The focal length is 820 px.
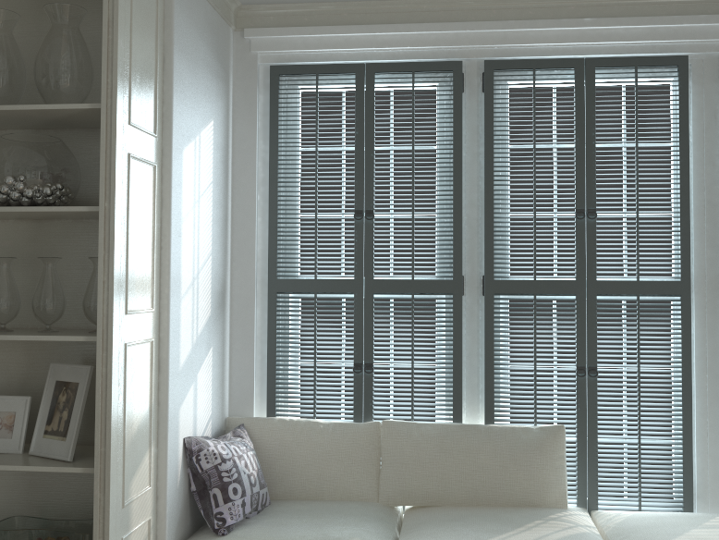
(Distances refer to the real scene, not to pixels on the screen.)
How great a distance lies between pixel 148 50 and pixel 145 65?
2.4 inches

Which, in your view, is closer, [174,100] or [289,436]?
[174,100]

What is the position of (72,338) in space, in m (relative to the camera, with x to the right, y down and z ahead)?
(-0.90, 0.22, 2.58)

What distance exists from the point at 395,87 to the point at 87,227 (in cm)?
147

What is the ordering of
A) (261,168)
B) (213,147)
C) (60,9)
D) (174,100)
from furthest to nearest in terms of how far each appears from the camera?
1. (261,168)
2. (213,147)
3. (174,100)
4. (60,9)

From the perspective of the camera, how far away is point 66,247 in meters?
2.94

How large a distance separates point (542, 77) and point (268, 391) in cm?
185

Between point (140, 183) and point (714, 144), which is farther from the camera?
point (714, 144)

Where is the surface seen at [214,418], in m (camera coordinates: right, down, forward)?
(-0.61, 0.62, 3.47)

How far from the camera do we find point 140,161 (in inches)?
107

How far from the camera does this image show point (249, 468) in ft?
10.7

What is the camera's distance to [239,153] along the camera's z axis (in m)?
3.71

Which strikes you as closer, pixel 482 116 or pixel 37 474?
pixel 37 474

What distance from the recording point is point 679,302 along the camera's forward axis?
355cm

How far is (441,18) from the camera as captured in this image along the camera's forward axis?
360 centimetres

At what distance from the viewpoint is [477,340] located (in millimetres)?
3606

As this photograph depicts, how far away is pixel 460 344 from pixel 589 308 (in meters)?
0.57

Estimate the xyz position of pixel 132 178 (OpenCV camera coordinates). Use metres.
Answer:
(-0.74, -0.30, 2.66)

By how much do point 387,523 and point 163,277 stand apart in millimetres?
1294

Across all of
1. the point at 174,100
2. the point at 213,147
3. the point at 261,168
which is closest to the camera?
the point at 174,100

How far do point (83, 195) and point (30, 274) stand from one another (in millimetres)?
344

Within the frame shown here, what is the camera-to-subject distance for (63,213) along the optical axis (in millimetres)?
2662

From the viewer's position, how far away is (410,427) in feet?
11.5
